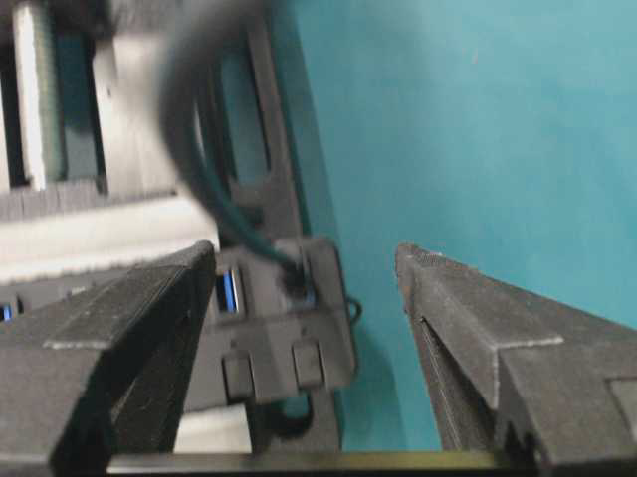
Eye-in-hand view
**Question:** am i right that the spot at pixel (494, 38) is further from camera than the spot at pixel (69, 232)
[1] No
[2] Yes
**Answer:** [2] Yes

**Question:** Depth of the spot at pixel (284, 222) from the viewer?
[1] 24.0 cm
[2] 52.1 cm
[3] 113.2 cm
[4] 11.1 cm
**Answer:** [1] 24.0 cm

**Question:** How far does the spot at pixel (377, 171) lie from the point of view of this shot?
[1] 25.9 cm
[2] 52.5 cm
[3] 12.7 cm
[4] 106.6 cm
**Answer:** [1] 25.9 cm

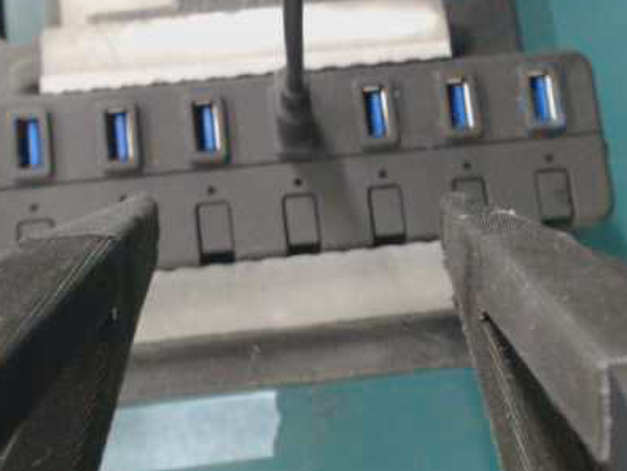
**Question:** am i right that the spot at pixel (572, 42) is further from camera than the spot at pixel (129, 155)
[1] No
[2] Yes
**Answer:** [2] Yes

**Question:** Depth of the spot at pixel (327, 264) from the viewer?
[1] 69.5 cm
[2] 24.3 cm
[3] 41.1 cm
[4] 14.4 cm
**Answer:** [2] 24.3 cm

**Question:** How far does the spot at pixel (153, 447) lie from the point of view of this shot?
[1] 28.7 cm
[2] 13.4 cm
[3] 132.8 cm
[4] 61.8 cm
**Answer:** [1] 28.7 cm

